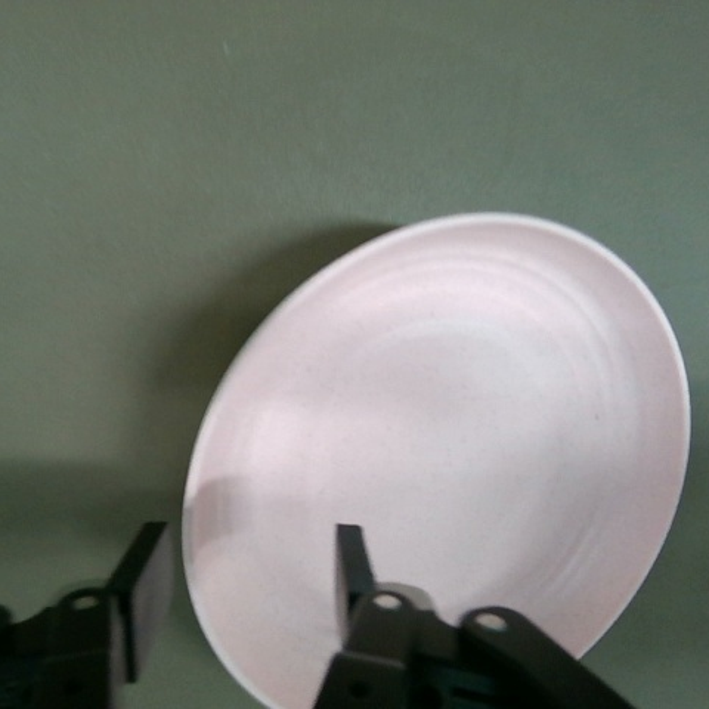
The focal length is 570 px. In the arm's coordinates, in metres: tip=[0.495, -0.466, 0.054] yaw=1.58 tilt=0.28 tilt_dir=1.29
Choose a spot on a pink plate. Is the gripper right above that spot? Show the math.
Pink plate: at (467, 392)
Spot straight below the gripper: (233, 533)
Error right in the picture: about 0.087 m
Error up in the picture: about 0.041 m
Picture right, in the arm's axes = (cos(yaw), sin(yaw)) = (cos(1.58), sin(1.58)) = (-0.009, 1.000)
Picture up, in the arm's axes = (-sin(yaw), cos(yaw)) = (-1.000, -0.009)
Move = error right * picture right + error up * picture up = 0.087 * (-0.009, 1.000) + 0.041 * (-1.000, -0.009) = (-0.042, 0.087) m
New position = tip + move = (0.495, -0.466) + (-0.042, 0.087) = (0.453, -0.379) m
Distance to move = sqrt((-0.042)^2 + 0.087^2) = 0.097 m
Lined up (within 0.02 m)? 0.097 >= 0.02, so no
